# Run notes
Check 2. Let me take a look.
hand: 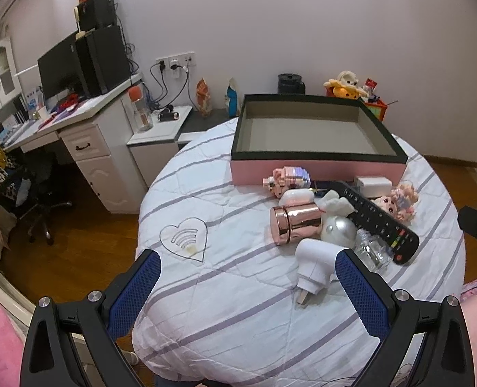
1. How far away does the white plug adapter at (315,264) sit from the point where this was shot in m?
0.190
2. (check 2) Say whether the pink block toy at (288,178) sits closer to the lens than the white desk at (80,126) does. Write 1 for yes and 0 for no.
1
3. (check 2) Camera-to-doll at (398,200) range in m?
0.224
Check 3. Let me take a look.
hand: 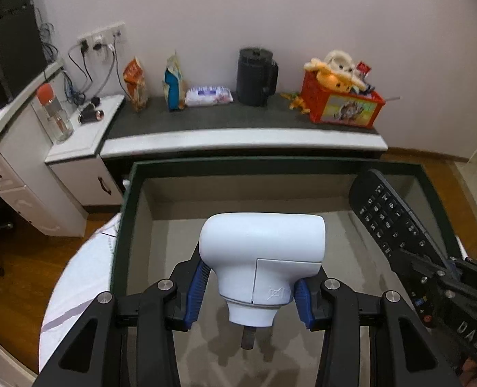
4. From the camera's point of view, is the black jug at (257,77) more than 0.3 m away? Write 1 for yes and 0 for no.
1
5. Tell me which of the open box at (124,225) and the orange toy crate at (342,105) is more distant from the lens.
orange toy crate
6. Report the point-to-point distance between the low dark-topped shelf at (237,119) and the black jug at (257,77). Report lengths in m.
0.183
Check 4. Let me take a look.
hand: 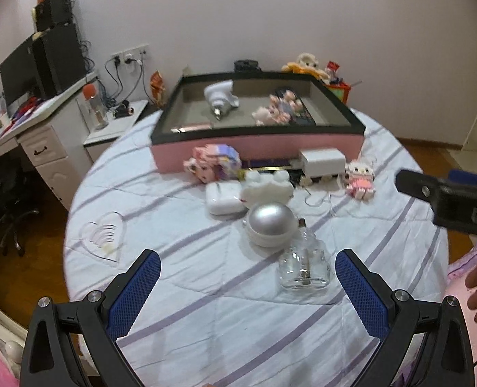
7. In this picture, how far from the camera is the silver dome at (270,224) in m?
0.177
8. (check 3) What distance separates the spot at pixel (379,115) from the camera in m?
1.029
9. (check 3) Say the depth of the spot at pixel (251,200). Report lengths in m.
0.186
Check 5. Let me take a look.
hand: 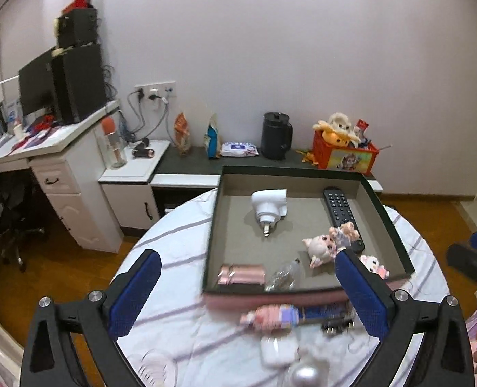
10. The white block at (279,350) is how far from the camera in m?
0.181
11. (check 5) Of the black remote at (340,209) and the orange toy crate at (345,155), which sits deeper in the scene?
orange toy crate
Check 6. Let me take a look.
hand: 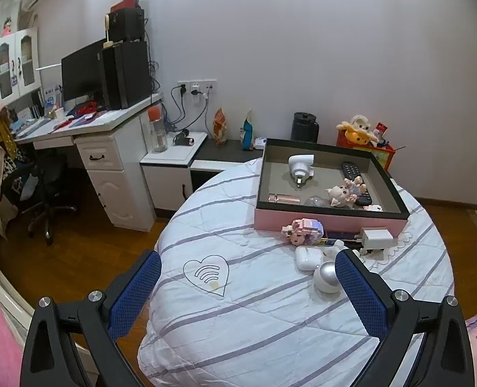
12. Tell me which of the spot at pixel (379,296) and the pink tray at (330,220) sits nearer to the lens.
spot at pixel (379,296)
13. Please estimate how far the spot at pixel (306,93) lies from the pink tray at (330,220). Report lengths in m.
1.034
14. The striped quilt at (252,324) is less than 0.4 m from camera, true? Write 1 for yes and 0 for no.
1
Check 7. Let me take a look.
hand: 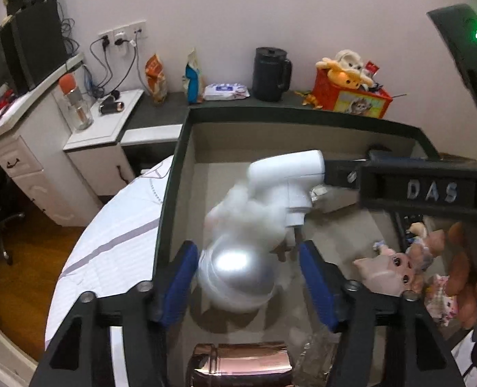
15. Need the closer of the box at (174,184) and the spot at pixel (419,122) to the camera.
box at (174,184)
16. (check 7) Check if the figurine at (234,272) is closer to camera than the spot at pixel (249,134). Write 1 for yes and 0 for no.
1
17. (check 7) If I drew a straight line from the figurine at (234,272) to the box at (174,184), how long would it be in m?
0.071
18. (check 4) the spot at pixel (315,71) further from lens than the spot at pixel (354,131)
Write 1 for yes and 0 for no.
1
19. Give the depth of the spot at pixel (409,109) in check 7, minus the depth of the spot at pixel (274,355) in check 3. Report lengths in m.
0.854
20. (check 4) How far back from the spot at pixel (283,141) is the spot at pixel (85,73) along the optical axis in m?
0.582
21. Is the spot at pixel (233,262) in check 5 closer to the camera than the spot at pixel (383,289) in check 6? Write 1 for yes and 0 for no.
0
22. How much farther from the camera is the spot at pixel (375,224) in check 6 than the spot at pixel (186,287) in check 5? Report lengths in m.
0.046
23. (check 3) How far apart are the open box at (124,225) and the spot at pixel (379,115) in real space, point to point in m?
1.408
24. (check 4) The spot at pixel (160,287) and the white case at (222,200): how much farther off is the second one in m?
0.047
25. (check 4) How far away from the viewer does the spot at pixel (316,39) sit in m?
0.916
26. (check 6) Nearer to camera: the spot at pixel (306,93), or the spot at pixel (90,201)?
spot at pixel (306,93)
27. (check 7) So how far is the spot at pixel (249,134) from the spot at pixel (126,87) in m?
0.990
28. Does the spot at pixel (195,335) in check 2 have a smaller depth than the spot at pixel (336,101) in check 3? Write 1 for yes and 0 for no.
1
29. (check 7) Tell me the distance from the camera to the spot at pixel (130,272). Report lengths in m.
0.147
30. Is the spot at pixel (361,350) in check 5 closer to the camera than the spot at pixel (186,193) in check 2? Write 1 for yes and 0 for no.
1
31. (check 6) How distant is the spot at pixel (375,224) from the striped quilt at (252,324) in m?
0.257
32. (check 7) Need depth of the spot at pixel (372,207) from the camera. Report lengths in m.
0.074
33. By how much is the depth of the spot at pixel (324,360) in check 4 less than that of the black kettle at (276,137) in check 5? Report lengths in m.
0.895
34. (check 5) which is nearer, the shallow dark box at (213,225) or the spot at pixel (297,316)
spot at pixel (297,316)
